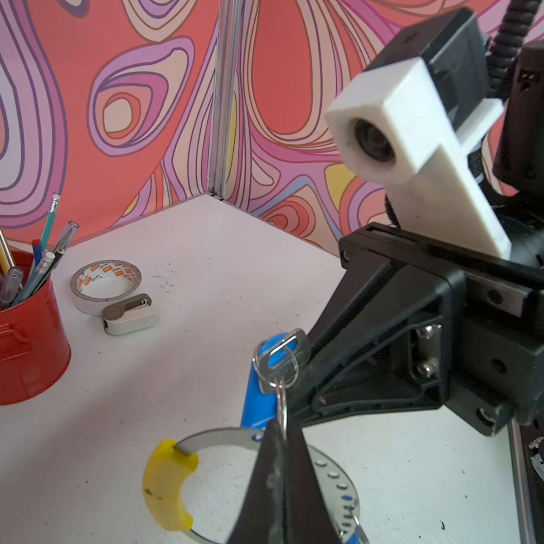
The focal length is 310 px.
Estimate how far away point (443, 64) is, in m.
0.092
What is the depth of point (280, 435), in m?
0.085
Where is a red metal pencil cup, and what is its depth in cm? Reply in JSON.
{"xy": [8, 350], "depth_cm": 27.9}
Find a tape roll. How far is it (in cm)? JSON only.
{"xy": [104, 282], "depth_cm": 47.1}
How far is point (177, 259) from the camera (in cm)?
55.2
